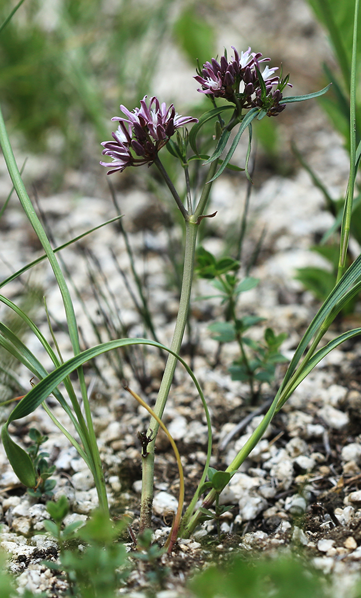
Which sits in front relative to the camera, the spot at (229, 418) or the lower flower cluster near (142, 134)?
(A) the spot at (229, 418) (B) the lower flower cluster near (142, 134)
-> (B)
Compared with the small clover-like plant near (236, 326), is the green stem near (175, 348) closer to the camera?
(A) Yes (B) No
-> (A)
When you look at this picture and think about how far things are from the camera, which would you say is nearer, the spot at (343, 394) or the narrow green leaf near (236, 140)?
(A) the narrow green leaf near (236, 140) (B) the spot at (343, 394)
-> (A)
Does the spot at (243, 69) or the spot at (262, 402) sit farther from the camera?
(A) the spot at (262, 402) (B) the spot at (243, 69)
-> (A)
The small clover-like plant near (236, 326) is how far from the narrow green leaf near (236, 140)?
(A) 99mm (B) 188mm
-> (A)
